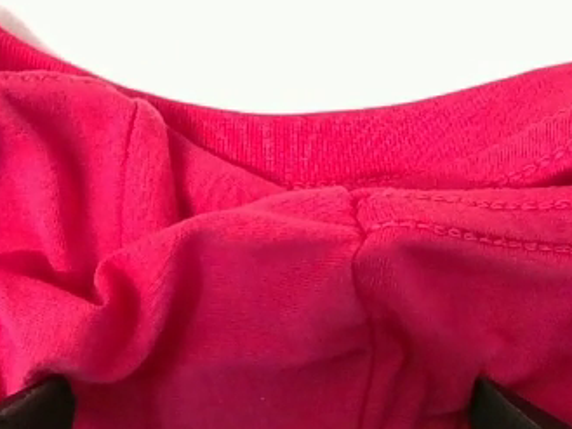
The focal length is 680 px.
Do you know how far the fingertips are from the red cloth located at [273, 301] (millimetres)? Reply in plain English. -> Distance is 30mm.
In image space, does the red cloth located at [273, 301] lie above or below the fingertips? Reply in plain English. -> In the picture, the red cloth located at [273, 301] is above the fingertips.
